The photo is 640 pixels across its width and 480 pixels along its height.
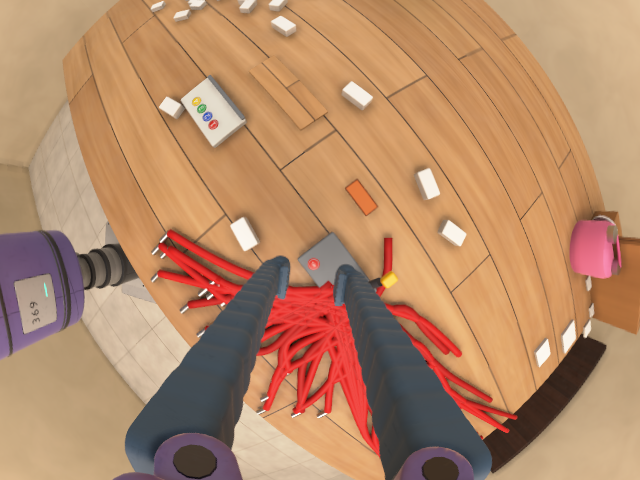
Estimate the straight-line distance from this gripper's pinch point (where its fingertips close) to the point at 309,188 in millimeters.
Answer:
170

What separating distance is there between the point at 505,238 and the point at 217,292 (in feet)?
1.905

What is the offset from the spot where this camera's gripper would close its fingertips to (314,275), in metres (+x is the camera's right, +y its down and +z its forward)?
(0.001, 0.009, 0.100)

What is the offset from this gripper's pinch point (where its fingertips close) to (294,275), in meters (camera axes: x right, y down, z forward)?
(-0.033, 0.011, 0.112)

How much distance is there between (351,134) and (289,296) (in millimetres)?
296

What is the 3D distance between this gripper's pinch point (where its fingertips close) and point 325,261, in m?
0.101

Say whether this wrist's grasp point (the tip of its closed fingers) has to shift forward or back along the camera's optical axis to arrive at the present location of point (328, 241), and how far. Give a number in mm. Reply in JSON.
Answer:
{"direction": "forward", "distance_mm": 96}

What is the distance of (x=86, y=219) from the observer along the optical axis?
110.0 cm

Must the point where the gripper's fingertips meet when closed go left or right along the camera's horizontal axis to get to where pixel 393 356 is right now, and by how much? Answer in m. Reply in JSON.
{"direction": "right", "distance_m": 0.043}

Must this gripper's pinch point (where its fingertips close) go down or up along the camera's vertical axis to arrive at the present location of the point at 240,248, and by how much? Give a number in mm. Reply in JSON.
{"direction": "up", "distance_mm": 35}

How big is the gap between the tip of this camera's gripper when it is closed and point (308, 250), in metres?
0.104

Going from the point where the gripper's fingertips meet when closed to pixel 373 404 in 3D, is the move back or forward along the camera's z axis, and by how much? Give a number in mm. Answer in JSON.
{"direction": "back", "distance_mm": 205}

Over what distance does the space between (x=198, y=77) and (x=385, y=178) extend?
0.423m

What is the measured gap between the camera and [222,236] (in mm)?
403

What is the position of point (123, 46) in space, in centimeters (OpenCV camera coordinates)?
(-53.1, -52.3, 35.7)

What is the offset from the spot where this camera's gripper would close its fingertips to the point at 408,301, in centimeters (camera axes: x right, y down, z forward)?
(17.2, 6.3, 12.1)

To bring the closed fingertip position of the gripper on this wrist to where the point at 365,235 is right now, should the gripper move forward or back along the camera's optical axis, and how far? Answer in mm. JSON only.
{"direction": "forward", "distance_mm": 110}

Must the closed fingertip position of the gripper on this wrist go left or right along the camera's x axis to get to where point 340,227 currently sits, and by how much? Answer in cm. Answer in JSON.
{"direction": "right", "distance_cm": 4.4}

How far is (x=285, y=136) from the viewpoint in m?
0.393

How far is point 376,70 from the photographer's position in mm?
387
